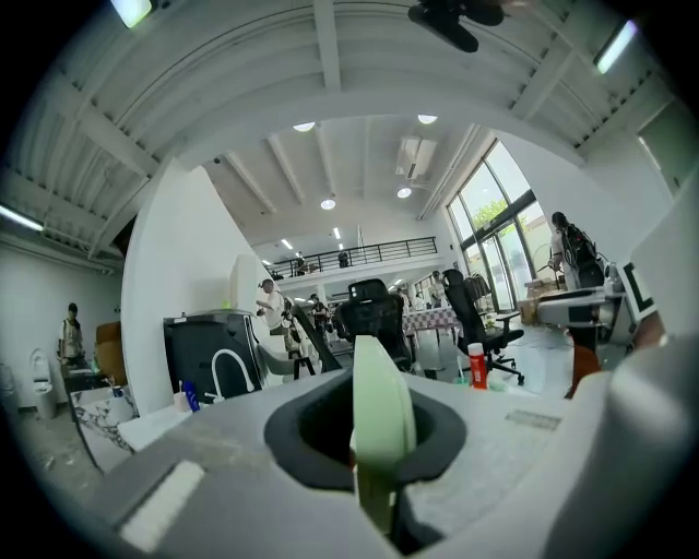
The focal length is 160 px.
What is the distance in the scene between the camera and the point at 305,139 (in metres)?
3.862

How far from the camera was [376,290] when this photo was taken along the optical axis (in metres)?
1.233

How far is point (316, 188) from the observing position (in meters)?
5.845

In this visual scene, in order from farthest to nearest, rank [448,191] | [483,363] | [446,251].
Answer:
[446,251] > [448,191] > [483,363]

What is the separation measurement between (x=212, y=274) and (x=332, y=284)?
14.559ft

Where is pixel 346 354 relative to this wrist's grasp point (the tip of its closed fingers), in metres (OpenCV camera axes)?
(-0.072, 0.469, 1.068)

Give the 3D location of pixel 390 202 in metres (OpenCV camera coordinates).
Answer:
(1.491, -3.503, 6.512)

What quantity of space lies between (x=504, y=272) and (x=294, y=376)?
5.499 meters

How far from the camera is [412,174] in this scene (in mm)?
4190

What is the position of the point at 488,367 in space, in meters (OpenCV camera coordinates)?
(1.309, 0.815, 1.257)

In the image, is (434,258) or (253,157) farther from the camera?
(434,258)

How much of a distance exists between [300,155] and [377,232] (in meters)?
3.997

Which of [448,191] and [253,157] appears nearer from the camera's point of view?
[253,157]

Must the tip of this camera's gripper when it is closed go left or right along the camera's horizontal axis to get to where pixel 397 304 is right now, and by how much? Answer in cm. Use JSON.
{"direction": "right", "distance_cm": 30.2}

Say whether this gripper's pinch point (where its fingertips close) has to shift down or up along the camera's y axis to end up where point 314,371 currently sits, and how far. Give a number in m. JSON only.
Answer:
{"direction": "down", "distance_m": 0.637}

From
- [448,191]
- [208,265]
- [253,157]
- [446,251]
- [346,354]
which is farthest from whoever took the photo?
[446,251]

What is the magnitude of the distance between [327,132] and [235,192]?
3895mm

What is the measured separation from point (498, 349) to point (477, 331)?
458 mm

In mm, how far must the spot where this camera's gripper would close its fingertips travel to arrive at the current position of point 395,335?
1223

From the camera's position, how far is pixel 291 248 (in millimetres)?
6705

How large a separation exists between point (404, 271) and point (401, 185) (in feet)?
11.409

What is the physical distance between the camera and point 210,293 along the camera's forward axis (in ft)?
6.545

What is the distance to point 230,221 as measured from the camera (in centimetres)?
281.9

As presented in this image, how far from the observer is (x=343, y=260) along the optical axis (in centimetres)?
649.2

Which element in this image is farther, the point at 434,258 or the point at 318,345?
the point at 434,258

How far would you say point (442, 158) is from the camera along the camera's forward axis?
13.322 ft

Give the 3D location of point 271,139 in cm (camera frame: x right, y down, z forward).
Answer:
(-237.4, -412.5, 346.2)
